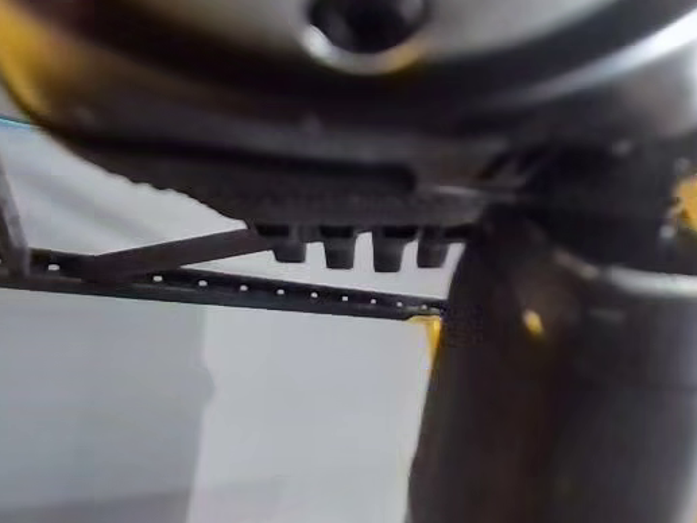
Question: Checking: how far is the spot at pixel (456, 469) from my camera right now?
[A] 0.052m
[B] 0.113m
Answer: A

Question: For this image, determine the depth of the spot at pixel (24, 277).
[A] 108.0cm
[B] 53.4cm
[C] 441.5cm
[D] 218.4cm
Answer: B

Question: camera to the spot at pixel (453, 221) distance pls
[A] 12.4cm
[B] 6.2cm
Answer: B

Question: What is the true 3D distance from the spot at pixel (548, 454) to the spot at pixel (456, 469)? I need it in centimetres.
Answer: 1.5cm

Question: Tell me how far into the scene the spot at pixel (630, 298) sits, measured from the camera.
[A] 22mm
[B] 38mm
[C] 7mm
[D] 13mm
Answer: B

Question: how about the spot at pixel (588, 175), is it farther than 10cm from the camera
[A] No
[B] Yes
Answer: A

